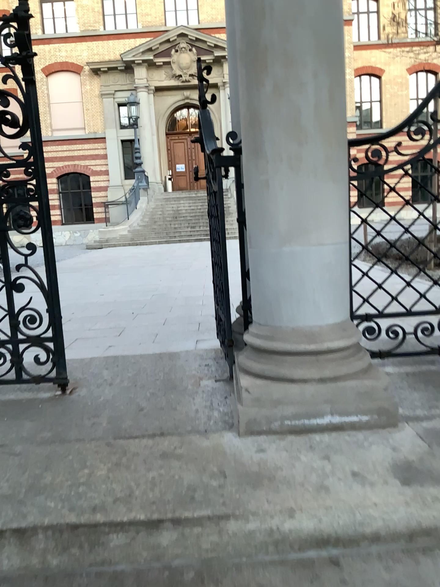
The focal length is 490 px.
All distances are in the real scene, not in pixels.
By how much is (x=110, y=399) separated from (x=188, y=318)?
179 cm

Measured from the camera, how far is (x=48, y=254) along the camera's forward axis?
7.38 ft

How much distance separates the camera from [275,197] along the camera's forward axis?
173 cm

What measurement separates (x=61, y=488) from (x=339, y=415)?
3.09 ft

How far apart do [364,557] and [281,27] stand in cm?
165

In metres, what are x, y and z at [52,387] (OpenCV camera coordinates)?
(-0.80, 0.48, 2.35)

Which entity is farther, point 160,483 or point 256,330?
point 256,330

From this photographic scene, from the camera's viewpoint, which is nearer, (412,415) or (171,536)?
(171,536)

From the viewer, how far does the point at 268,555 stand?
4.05ft

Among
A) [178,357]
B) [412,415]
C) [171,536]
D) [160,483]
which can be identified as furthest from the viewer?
[178,357]

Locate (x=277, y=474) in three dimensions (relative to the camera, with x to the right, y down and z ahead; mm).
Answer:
(177, 570, 1483)

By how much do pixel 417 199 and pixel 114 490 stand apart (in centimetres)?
178

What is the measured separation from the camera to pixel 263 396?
1.75 m

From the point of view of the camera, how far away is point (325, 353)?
69.6 inches

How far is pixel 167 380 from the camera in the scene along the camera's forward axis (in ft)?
7.89

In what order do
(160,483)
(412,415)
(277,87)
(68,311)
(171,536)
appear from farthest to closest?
1. (68,311)
2. (412,415)
3. (277,87)
4. (160,483)
5. (171,536)

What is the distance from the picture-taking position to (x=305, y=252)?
5.71 feet

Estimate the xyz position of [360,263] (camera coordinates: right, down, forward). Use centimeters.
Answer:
(67, -11, 231)

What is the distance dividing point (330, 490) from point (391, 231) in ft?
4.42

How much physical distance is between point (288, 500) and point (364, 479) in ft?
0.75

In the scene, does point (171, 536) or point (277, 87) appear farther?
point (277, 87)

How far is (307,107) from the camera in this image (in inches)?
66.1

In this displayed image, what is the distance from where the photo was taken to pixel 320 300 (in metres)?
1.76
